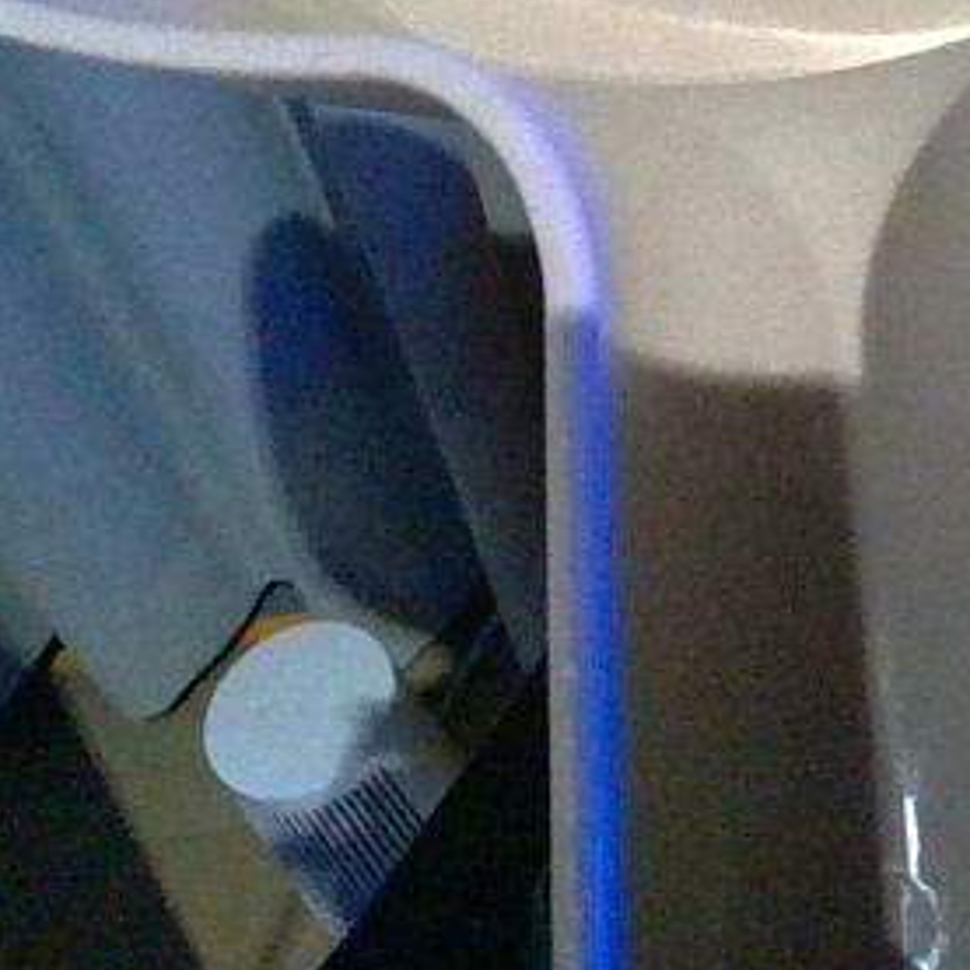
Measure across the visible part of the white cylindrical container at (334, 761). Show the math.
Physical span: about 10.6 cm
Edges: (254, 821), (419, 704)
Apparent span = sqrt((419 - 254)^2 + (821 - 704)^2) = 202 px
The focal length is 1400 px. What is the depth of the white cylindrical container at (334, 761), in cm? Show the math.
Distance from the camera = focal length * physical span / apparent span = 1400 * 10.6 / 202 = 73.5 cm
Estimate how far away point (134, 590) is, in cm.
89.4
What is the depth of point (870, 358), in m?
0.089
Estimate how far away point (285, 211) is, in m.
0.724
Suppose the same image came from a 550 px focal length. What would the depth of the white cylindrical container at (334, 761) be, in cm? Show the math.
Distance from the camera = focal length * physical span / apparent span = 550 * 10.6 / 202 = 28.9 cm
